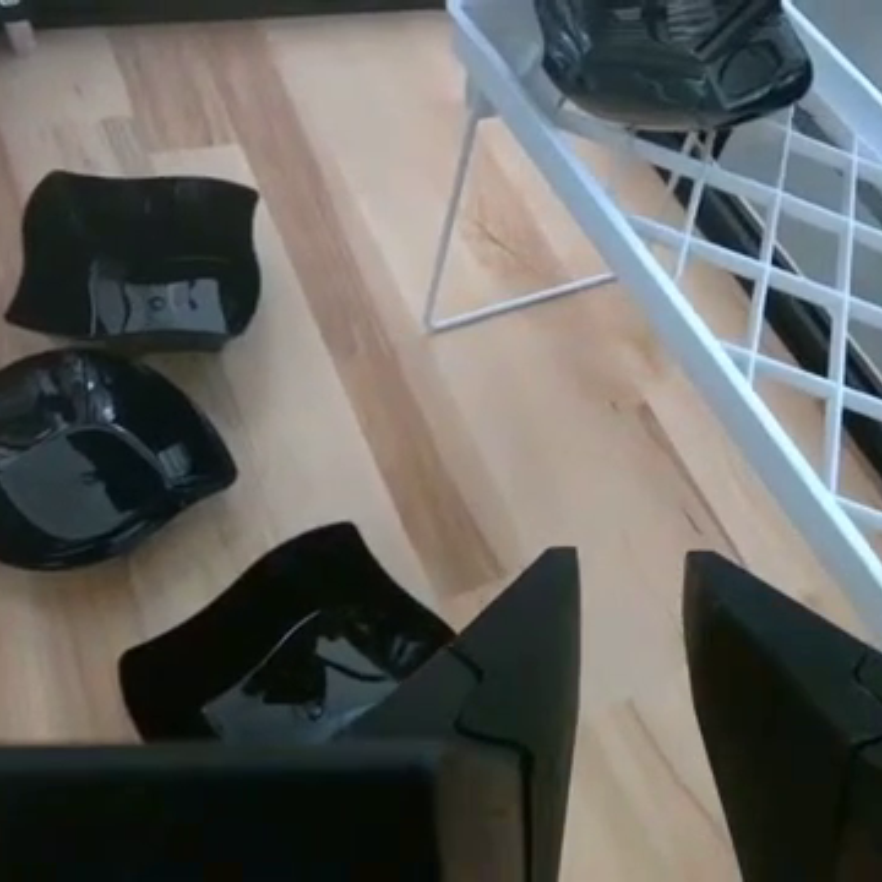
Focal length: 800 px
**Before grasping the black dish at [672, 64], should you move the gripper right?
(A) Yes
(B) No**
A

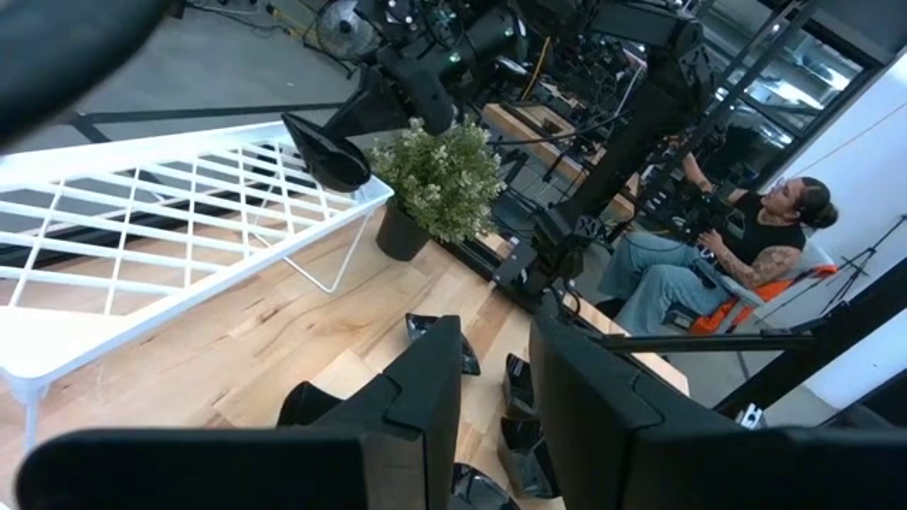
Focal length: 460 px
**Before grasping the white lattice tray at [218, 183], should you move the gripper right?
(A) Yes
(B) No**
B

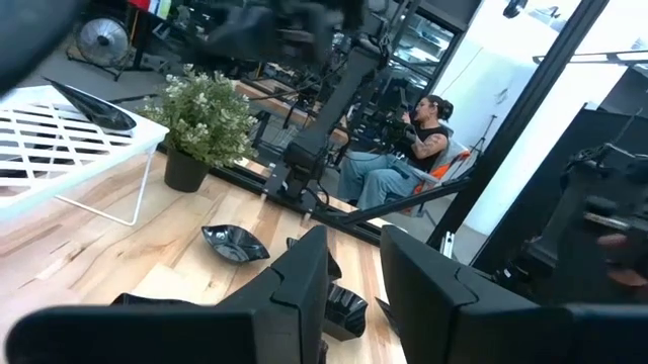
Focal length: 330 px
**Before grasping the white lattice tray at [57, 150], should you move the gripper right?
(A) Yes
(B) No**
B

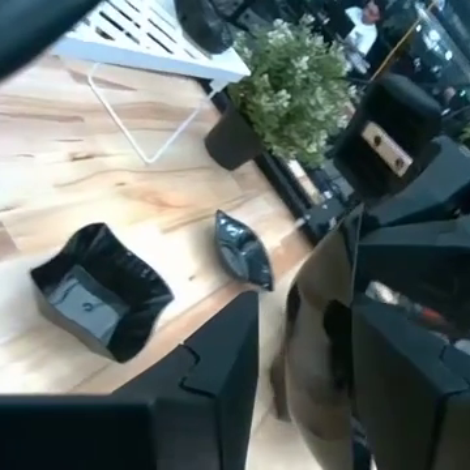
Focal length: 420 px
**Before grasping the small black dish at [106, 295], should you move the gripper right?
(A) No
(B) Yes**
A

